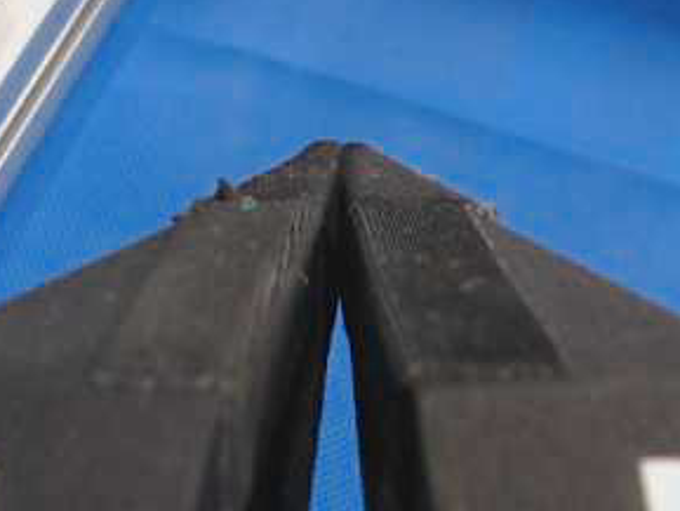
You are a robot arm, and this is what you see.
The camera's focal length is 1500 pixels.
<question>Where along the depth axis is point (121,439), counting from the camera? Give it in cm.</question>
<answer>7.6 cm</answer>
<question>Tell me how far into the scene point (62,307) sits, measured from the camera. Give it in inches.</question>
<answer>3.7 in</answer>
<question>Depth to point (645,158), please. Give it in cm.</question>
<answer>30.5 cm</answer>
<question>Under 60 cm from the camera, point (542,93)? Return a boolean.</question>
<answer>true</answer>
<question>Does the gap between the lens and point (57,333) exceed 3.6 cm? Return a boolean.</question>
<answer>true</answer>
